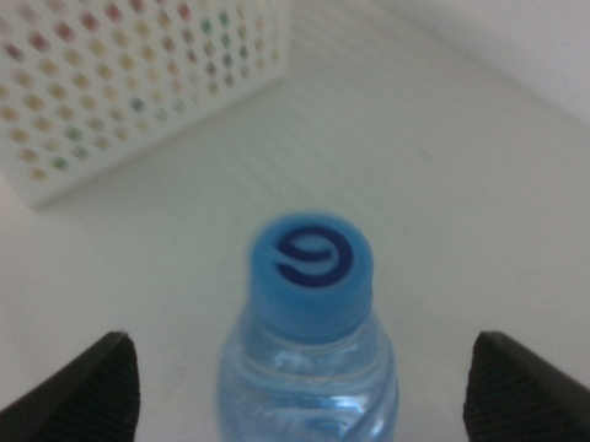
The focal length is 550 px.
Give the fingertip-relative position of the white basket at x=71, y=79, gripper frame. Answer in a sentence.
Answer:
It's 0.125 m to the left, 0.039 m up and 0.230 m forward.
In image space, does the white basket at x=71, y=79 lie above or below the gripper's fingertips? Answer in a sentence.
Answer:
In the picture, the white basket at x=71, y=79 is above the gripper's fingertips.
